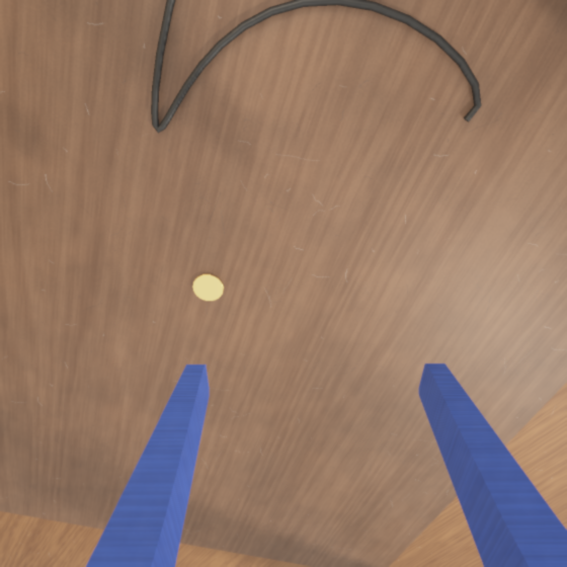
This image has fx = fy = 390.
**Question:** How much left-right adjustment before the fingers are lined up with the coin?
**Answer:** left by 0.060 m

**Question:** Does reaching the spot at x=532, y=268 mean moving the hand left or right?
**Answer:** right

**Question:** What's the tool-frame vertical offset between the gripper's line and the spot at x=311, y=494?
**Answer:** down by 0.232 m

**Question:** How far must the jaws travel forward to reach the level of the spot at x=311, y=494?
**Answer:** 0.085 m

